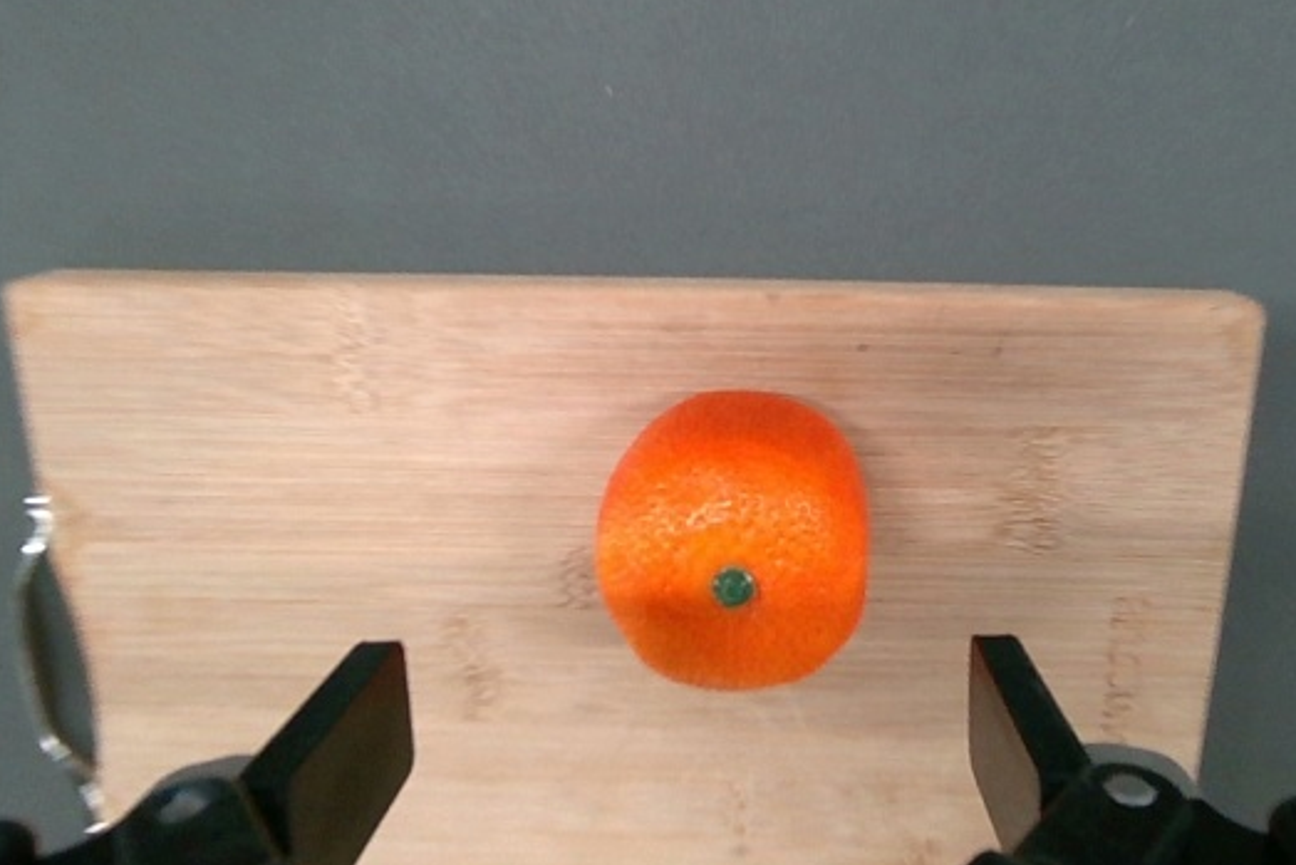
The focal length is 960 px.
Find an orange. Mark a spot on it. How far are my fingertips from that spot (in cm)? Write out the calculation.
Where the fingertips would meet: at (693, 701), depth: about 16.4 cm
Orange: at (729, 541), depth: about 20.8 cm
Forward = object depth - fingertip depth = 20.8 - 16.4 = 4.4 cm
Right of the fingertips: about 0.5 cm
Down from the fingertips: about -1.8 cm
Straight-line distance = sqrt(forward^2 + right^2 + down^2) = sqrt(4.4^2 + 0.5^2 + (-1.8)^2) = 4.8 cm
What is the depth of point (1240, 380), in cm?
25.2
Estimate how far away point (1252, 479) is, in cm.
27.2
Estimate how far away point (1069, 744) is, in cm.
11.7
